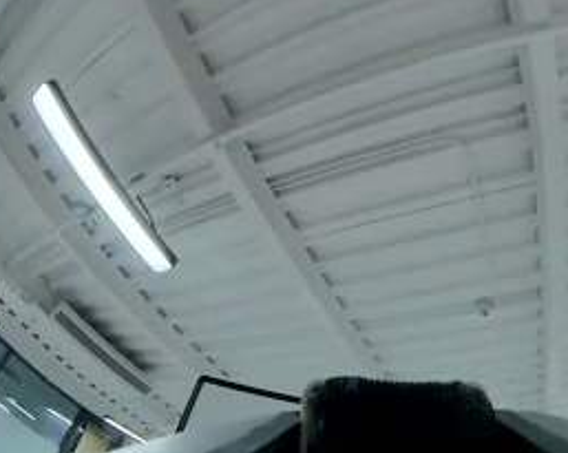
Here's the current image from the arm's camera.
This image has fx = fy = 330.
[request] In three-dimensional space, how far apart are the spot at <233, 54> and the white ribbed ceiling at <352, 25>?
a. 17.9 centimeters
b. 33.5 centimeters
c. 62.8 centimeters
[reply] c
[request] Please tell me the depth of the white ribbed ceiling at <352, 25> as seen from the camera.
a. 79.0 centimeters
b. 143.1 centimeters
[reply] b
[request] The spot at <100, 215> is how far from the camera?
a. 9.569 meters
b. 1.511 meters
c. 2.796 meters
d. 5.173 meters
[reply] c
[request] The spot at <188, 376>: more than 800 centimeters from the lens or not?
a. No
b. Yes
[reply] a
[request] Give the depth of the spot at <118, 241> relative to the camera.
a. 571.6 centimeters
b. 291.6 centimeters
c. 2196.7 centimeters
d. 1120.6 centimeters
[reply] b
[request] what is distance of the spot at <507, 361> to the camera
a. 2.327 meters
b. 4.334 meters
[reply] a
